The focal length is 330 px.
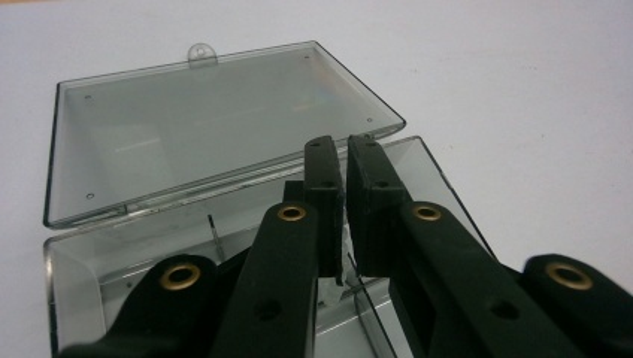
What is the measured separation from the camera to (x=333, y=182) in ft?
0.28

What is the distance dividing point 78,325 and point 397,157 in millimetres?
176

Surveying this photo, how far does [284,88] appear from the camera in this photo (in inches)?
9.58

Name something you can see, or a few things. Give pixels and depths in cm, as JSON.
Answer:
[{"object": "lid", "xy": [208, 118], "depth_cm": 22.0}, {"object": "open box", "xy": [82, 269], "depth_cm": 15.4}]

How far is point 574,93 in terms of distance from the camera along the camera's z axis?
0.30 metres

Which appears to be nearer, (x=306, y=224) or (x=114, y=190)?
(x=306, y=224)

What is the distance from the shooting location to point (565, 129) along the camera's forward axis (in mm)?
279

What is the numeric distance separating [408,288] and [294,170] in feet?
0.36

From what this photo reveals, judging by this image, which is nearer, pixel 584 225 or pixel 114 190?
pixel 114 190

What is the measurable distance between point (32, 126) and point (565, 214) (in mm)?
364

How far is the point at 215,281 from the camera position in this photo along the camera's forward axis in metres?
0.06

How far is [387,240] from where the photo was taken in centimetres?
8.5

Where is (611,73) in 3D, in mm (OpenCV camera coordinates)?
(303, -109, 331)

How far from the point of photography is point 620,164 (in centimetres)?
27.0

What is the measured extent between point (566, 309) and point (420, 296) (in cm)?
2.5

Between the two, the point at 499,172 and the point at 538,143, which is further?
the point at 538,143

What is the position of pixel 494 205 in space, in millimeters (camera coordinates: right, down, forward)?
(126, 18, 229)

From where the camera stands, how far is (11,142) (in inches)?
7.50
